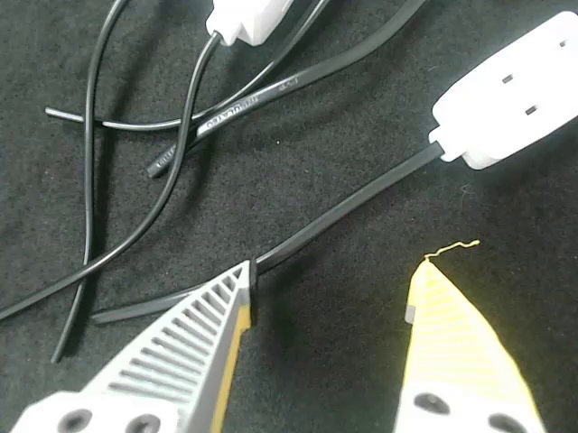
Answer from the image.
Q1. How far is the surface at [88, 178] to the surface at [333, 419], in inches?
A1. 4.8

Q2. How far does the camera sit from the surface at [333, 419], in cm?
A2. 13.8

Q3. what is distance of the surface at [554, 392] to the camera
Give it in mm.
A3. 138

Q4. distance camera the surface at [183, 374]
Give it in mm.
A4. 86

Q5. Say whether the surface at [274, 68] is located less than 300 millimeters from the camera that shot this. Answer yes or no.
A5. Yes.

